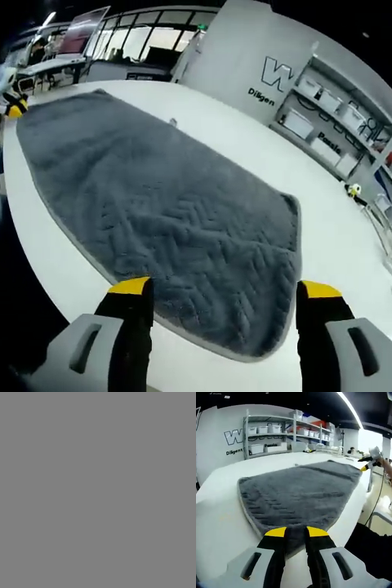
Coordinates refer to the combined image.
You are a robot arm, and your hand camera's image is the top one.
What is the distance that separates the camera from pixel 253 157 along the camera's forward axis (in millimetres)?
444

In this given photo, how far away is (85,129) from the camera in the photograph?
0.895 ft

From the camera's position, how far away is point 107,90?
52.8cm

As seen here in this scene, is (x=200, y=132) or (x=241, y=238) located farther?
(x=200, y=132)

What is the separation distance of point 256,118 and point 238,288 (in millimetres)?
2800

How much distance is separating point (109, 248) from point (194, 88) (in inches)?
118.69

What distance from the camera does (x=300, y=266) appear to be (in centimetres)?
17.8

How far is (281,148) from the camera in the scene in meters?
0.697

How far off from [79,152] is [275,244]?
1.071 feet

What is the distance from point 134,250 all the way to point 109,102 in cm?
45.9

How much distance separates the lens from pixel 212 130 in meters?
0.495

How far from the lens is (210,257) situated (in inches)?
6.81

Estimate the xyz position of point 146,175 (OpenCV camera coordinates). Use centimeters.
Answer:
(-7.1, -3.0, 23.9)

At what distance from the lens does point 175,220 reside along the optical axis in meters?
0.199

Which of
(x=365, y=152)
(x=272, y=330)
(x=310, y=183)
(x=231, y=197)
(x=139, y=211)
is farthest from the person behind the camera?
(x=365, y=152)

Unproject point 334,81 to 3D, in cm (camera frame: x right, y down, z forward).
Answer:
(189.4, -173.7, 146.2)

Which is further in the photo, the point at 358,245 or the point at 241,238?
the point at 358,245
